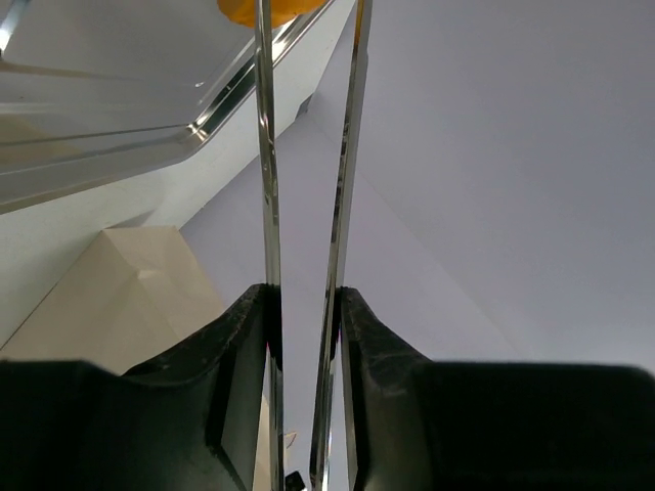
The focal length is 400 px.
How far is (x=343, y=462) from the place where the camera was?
37.47 inches

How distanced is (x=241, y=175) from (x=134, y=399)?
0.861 metres

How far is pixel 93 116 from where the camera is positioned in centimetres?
22.5

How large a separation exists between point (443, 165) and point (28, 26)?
0.538m

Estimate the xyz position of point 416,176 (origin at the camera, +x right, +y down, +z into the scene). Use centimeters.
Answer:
(16.7, -12.6, 69.6)

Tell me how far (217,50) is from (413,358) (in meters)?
0.269

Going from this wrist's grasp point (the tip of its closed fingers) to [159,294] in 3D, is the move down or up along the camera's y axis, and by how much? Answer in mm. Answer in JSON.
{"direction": "down", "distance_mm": 30}

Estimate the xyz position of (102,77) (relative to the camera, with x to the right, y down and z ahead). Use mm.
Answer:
(-110, -88, 202)

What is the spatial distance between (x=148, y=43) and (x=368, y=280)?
30.71 inches

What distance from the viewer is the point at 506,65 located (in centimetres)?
36.1

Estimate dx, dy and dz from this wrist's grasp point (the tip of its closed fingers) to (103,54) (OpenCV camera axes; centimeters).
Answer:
(-9.7, -10.9, 3.9)

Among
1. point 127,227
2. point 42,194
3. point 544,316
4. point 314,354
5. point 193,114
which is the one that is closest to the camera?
point 42,194

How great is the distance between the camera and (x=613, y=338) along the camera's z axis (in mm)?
663

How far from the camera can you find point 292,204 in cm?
89.7

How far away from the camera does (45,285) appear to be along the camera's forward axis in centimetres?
41.7

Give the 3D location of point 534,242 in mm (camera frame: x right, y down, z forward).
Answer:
(317, -10, 590)

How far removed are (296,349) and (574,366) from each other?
91.6cm

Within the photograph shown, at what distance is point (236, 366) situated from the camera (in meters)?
0.093

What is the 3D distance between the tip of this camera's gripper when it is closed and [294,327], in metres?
0.784

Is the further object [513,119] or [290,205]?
[290,205]

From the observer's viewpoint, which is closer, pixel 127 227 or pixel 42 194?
pixel 42 194

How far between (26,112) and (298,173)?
2.389 feet

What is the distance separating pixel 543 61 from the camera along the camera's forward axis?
0.330 m

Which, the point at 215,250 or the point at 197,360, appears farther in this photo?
the point at 215,250

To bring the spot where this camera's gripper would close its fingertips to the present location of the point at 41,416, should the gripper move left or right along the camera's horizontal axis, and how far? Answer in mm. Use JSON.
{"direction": "left", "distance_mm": 19}

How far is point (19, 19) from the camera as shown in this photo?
0.459ft

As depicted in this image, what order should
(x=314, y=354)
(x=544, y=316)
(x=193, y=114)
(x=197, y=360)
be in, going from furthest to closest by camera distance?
(x=314, y=354) → (x=544, y=316) → (x=193, y=114) → (x=197, y=360)
